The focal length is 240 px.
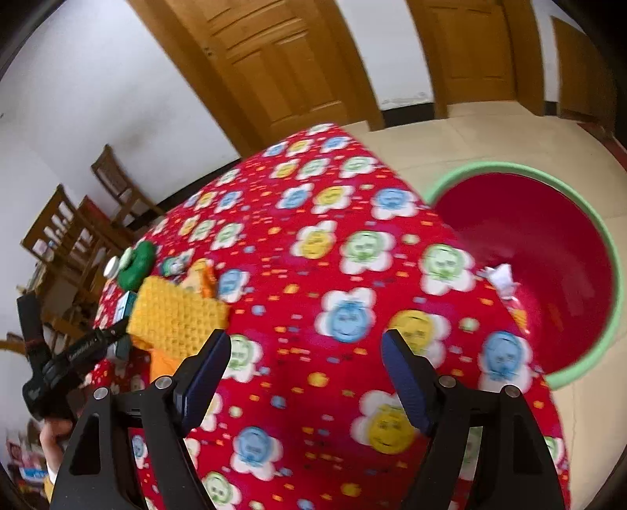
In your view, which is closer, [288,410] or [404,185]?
[288,410]

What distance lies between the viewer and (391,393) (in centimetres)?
11.5

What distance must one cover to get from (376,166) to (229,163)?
1642 millimetres

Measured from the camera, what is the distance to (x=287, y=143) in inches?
13.35

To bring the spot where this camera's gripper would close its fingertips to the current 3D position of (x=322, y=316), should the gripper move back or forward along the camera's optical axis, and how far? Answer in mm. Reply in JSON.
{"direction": "forward", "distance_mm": 30}

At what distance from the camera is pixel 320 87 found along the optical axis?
4.106 ft

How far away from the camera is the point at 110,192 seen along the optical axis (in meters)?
1.600

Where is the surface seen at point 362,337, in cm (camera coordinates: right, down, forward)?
(3.3, 4.2, 14.0)

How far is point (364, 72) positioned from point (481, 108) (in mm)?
894

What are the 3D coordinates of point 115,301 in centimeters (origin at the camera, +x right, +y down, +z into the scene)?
(-34.6, 6.0, 32.9)

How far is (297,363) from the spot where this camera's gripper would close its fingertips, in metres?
0.032

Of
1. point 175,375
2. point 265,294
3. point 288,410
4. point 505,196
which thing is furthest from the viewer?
point 505,196

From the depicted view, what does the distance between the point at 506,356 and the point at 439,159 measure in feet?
3.887

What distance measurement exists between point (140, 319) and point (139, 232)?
2485 mm

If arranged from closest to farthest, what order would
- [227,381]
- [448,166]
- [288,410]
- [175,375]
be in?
[175,375], [288,410], [227,381], [448,166]

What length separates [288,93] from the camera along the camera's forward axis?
1303mm

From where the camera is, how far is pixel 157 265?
12.14 inches

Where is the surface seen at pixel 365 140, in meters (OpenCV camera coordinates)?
(0.338, -0.763, 1.276)

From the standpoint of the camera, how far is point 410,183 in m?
0.959

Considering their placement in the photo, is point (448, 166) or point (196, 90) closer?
point (448, 166)

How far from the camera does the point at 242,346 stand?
6.75 inches

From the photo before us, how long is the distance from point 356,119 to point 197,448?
1788 mm

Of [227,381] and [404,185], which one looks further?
[404,185]

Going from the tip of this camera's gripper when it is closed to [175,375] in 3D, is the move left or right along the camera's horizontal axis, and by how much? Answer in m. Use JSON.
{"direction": "left", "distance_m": 0.050}

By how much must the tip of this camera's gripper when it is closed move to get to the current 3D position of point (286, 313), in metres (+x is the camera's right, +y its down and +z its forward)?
(-0.017, -0.004, 0.043)

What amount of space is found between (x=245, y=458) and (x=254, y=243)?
0.187 meters

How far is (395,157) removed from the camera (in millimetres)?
1092
